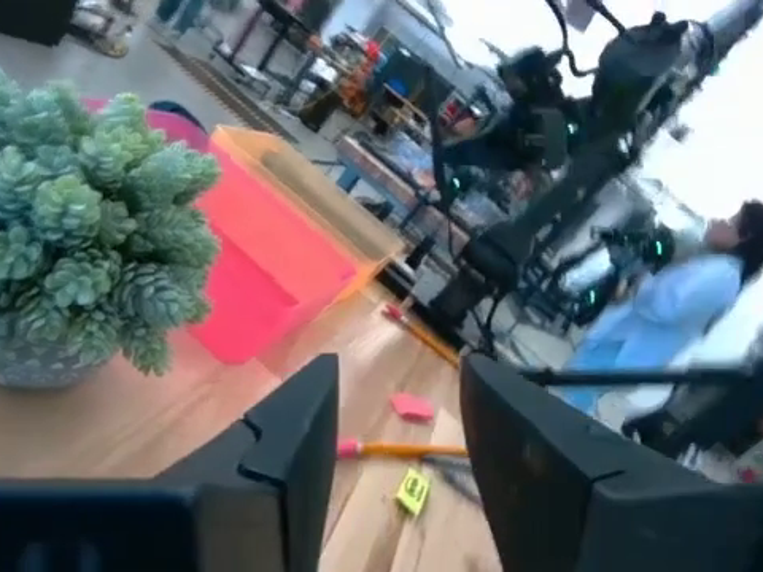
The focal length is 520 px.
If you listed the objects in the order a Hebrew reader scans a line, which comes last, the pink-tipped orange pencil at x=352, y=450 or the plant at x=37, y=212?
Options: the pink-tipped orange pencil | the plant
the plant
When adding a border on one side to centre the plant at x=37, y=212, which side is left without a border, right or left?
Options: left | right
right
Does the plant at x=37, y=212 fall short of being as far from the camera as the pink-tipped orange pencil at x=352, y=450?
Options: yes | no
yes
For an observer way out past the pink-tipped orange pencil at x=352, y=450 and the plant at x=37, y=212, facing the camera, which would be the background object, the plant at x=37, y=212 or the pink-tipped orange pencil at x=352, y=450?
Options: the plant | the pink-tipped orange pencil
the plant
